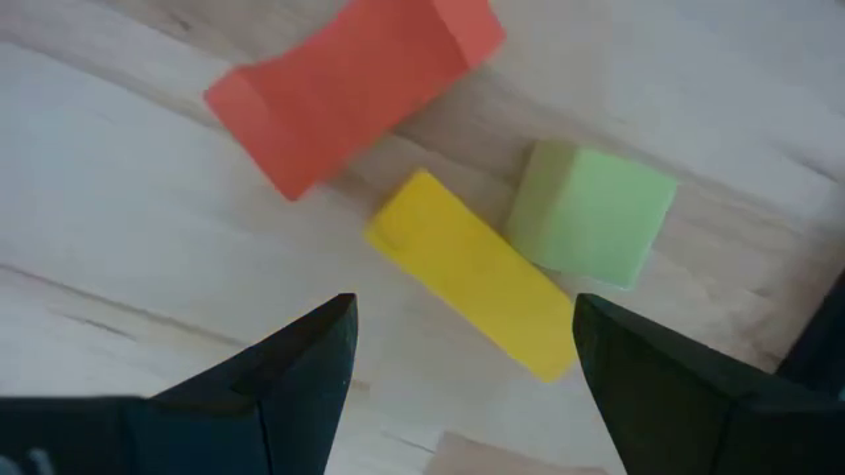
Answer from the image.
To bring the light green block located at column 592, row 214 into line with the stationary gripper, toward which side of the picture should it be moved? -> left
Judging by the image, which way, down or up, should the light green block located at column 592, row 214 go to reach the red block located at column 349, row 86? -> up
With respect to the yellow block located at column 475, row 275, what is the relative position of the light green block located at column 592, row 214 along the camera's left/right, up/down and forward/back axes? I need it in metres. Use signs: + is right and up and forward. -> (+0.026, +0.015, -0.014)
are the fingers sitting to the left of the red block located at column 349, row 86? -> No.
